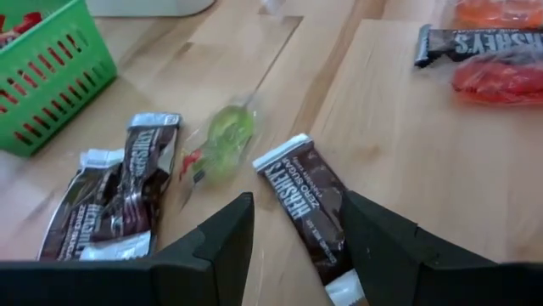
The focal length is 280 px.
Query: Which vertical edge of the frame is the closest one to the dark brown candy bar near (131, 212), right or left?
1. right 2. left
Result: 2.
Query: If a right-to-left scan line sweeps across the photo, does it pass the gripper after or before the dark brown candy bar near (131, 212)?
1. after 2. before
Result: 2.
